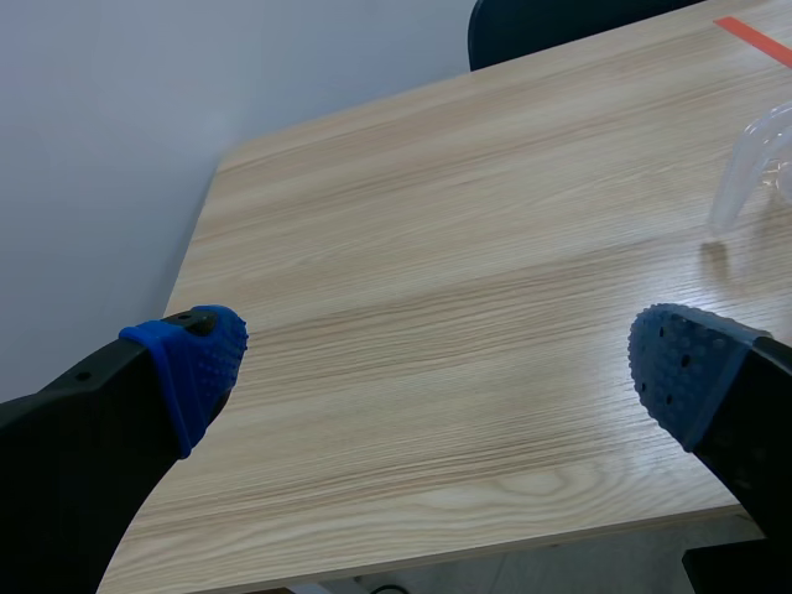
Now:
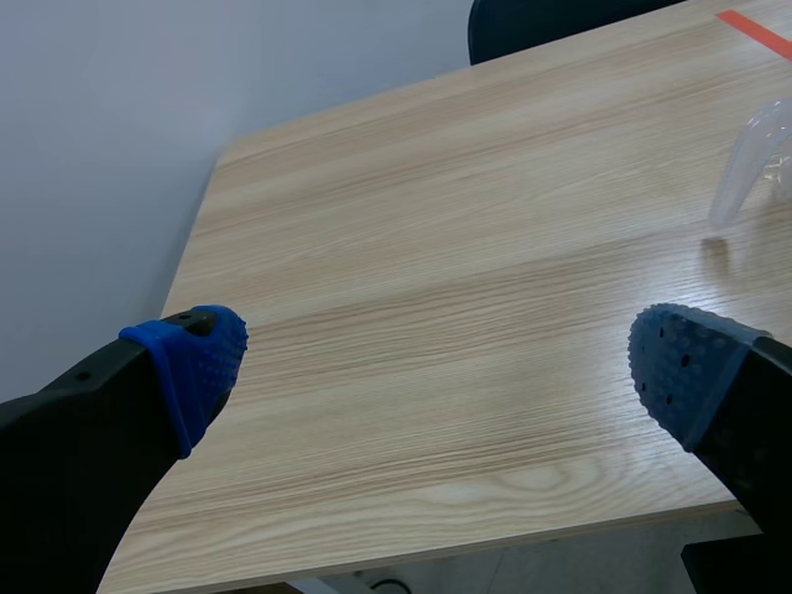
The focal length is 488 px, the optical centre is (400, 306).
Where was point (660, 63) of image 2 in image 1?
[658, 69]
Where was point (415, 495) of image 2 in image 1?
[415, 500]
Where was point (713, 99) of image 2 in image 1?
[711, 105]
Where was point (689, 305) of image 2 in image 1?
[689, 305]
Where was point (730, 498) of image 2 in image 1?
[731, 502]
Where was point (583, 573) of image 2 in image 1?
[584, 578]
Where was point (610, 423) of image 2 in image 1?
[610, 428]
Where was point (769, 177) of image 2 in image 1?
[767, 183]
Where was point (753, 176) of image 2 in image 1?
[751, 181]
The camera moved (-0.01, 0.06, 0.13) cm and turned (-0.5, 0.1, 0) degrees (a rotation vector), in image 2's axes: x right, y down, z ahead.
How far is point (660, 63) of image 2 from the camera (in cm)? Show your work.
Match in image 1: (658, 69)
Lens distortion: small
Corrected for the turn = (658, 69) rotated by (0.5, -0.1, 0) degrees = (658, 64)
Shift in x = 658 - 660 = -2 px, too small to triangulate
Estimated depth: about 53.3 cm
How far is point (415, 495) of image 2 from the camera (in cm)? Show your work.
Match in image 1: (415, 500)
Lens distortion: small
Corrected for the turn = (415, 500) rotated by (0.5, -0.1, 0) degrees = (414, 495)
Shift in x = 414 - 415 = -1 px, too small to triangulate
Estimated depth: about 29.2 cm
